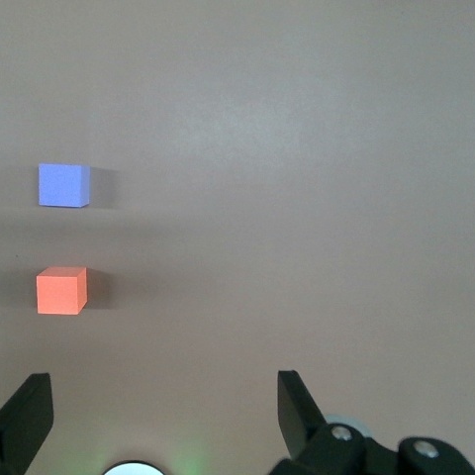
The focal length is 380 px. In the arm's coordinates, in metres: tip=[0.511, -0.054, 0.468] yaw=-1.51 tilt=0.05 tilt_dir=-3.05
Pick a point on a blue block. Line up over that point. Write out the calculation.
Blue block: pixel (63, 183)
Spot straight below the gripper: (180, 227)
Offset right in the image ≈ -0.167 m
Offset up in the image ≈ 0.075 m
Image right, in the arm's axes = (cos(yaw), sin(yaw)) = (cos(-1.51), sin(-1.51)) = (0.061, -0.998)
Image up, in the arm's axes = (-sin(yaw), cos(yaw)) = (0.998, 0.061)
Move = offset right × image right + offset up × image up = -0.167 × (0.061, -0.998) + 0.075 × (0.998, 0.061) = (0.065, 0.171) m
Target = tip + move = (0.511, -0.054) + (0.065, 0.171) = (0.576, 0.117) m
Length of the move = √(0.065² + 0.171²) = 0.183 m
Lined up already (within 0.02 m)? 0.183 ≥ 0.02, so no
